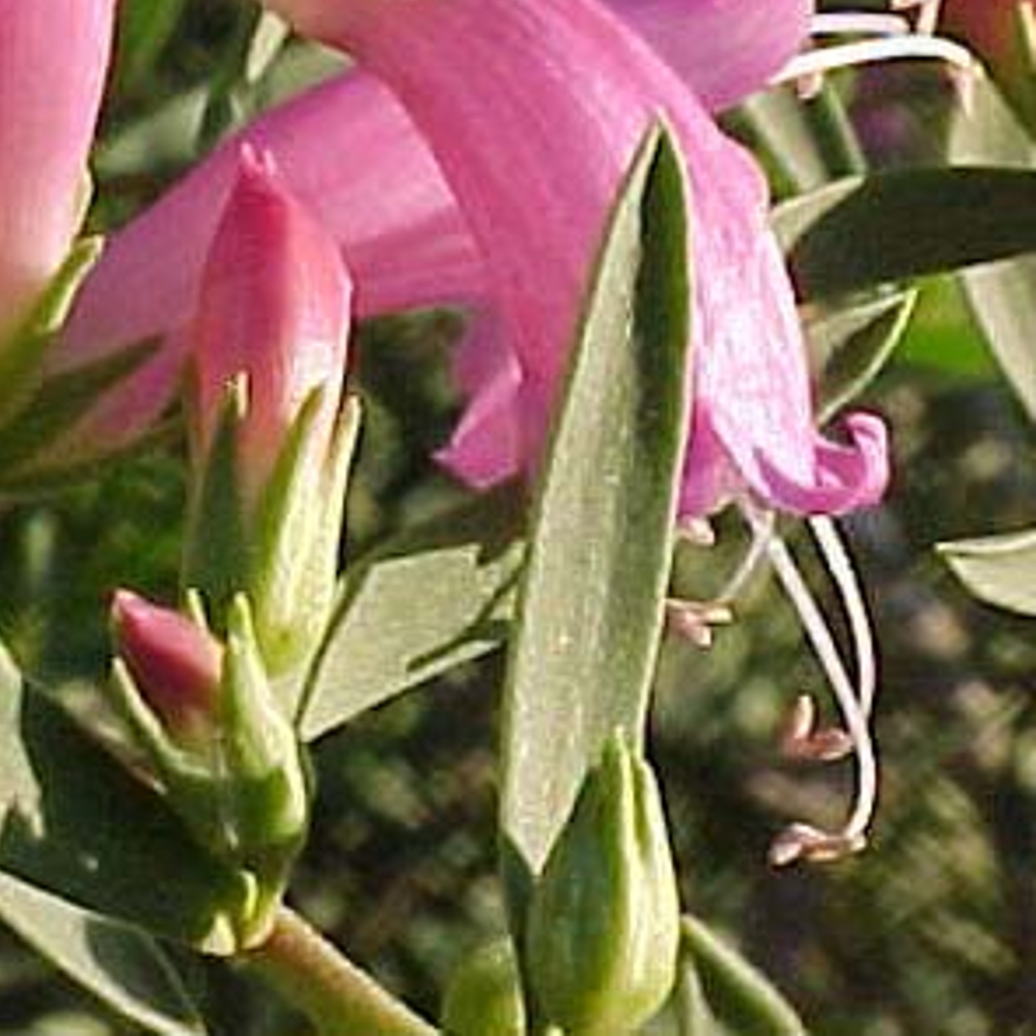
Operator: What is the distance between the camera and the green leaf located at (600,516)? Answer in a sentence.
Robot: The distance from the camera to the green leaf located at (600,516) is 17.1 centimetres.
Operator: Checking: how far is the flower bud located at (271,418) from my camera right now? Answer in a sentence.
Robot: In this image, the depth of the flower bud located at (271,418) is roughly 17.8 centimetres.
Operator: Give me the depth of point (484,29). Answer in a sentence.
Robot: From where the picture was taken, point (484,29) is about 18.5 centimetres away.
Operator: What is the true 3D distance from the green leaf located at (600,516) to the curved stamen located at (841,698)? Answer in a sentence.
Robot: The distance of the green leaf located at (600,516) from the curved stamen located at (841,698) is about 2.1 centimetres.
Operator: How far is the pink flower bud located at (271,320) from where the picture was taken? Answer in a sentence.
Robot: The image puts the pink flower bud located at (271,320) at a depth of 17.8 centimetres.
